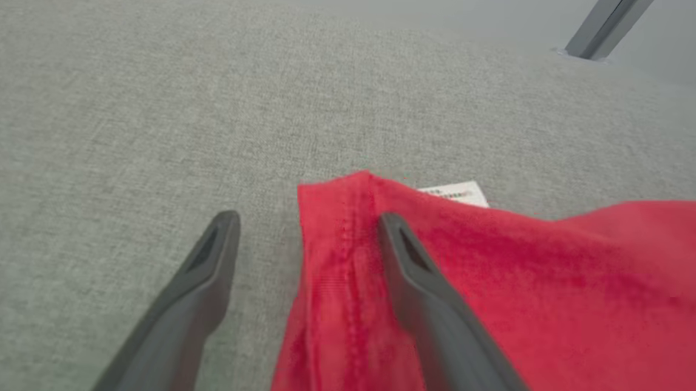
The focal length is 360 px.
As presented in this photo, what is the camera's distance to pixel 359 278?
107mm

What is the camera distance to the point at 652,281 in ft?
0.39

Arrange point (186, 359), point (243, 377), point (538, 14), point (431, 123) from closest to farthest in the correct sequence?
point (186, 359), point (243, 377), point (431, 123), point (538, 14)

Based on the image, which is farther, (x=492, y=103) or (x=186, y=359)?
(x=492, y=103)

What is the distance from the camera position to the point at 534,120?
0.615 ft

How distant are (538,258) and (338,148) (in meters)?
0.08

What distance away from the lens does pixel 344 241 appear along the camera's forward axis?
112 millimetres

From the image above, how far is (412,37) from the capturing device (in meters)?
0.23

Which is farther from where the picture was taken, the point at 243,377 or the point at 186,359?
the point at 243,377

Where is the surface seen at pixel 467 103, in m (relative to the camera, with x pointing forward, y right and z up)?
(0.187, 0.060, 0.046)

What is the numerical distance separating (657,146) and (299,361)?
0.683ft

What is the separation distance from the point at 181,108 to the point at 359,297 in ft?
0.35

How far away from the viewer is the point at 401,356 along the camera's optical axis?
0.10m

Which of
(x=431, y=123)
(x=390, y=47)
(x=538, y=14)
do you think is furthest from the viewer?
(x=538, y=14)

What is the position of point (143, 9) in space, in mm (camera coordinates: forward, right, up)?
(203, -121, 111)

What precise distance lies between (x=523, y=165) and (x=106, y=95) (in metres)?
0.18

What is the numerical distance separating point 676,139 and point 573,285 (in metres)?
0.15

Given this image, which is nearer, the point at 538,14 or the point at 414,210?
the point at 414,210

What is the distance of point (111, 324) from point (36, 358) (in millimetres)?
18

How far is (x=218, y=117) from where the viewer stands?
0.486 ft

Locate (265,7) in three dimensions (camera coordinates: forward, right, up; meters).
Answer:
(0.228, -0.053, 0.121)

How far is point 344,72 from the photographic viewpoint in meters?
0.19

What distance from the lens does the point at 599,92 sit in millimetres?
225
